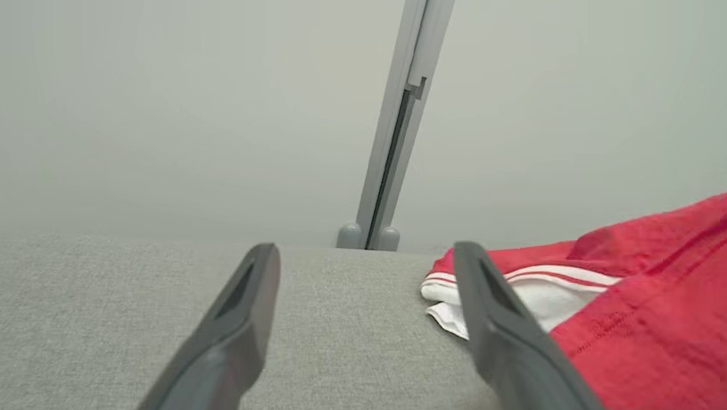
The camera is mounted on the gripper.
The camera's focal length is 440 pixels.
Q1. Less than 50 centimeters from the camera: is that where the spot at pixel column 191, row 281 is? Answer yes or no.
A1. Yes.

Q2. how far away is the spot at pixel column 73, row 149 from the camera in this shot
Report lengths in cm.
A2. Maybe 62.3 centimeters.

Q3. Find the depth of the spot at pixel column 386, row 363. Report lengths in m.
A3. Roughly 0.281 meters.

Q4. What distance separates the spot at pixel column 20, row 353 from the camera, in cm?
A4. It's about 23.7 centimeters away.

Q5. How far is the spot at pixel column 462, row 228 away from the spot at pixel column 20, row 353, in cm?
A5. ~70.4 centimeters

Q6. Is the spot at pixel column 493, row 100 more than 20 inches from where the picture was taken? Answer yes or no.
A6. Yes.

